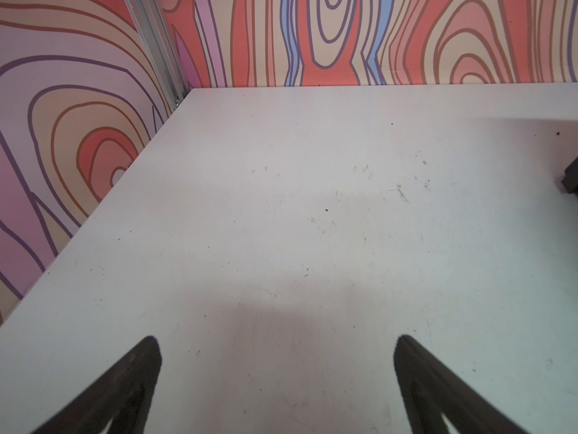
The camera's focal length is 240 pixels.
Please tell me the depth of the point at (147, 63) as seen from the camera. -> 37.6 cm.
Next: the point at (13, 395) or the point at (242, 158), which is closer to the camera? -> The point at (13, 395).
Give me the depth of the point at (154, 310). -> 17.8 cm.
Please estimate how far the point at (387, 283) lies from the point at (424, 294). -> 2.4 cm.
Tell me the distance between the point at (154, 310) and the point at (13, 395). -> 9.4 cm.
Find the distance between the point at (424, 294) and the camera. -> 17.5 cm.
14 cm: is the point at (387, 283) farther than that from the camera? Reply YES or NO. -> YES.
